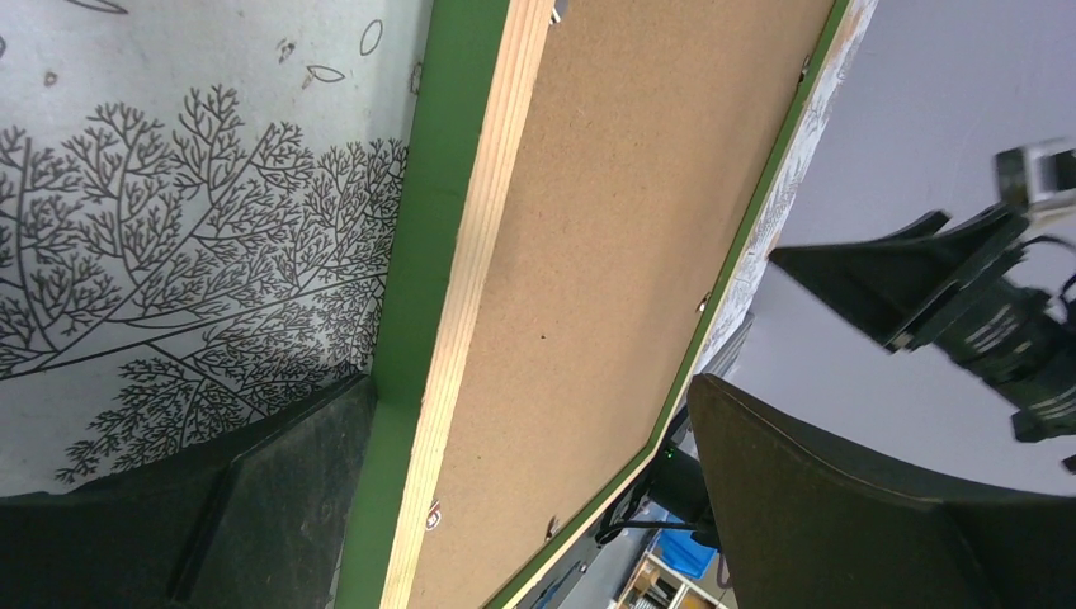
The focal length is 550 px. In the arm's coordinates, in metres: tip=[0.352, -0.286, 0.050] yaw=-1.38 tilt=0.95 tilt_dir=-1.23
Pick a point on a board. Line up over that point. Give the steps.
Board: at (609, 229)
Going straight down, the gripper lands at: (441, 327)
Gap right in the picture ~ 0.089 m
Gap up in the picture ~ -0.011 m (measured parallel to the ground, though from here the point appears above the landing spot)
Picture right, in the arm's axes = (cos(yaw), sin(yaw)) = (cos(-1.38), sin(-1.38)) = (0.190, -0.982)
Picture up, in the arm's axes = (-sin(yaw), cos(yaw)) = (0.982, 0.190)
Move = gap right * picture right + gap up * picture up = 0.089 * (0.190, -0.982) + (-0.011) * (0.982, 0.190) = (0.006, -0.089) m
New position = tip + move = (0.352, -0.286) + (0.006, -0.089) = (0.358, -0.375) m
Distance to move = sqrt(0.006**2 + (-0.089)**2) = 0.089 m
Lined up already (within 0.02 m)? 0.089 >= 0.02, so no
